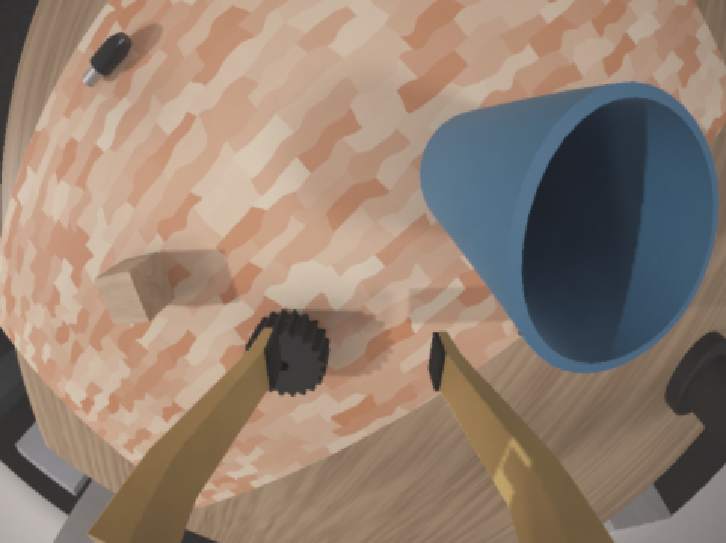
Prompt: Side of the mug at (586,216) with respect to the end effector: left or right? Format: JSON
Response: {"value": "right"}

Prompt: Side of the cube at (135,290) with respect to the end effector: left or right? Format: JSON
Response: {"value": "left"}

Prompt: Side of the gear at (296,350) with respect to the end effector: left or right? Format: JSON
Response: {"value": "left"}

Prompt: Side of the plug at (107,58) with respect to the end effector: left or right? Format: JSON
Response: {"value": "left"}

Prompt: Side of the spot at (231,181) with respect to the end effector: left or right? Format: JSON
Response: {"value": "left"}

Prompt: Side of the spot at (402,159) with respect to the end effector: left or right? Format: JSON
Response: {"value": "right"}

